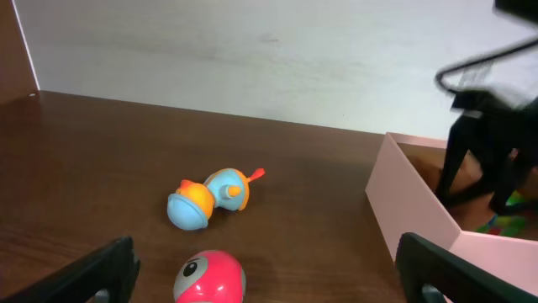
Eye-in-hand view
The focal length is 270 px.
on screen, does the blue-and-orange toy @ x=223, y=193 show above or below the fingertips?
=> In the picture, the blue-and-orange toy @ x=223, y=193 is above the fingertips.
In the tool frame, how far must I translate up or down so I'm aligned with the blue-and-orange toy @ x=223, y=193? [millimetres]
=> It's 117 mm down in the gripper's frame.
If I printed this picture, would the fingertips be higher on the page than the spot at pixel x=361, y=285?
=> Yes.
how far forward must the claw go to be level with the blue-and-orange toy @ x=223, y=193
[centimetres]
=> 20 cm.
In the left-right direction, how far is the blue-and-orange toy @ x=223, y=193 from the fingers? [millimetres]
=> 55 mm to the left, approximately.
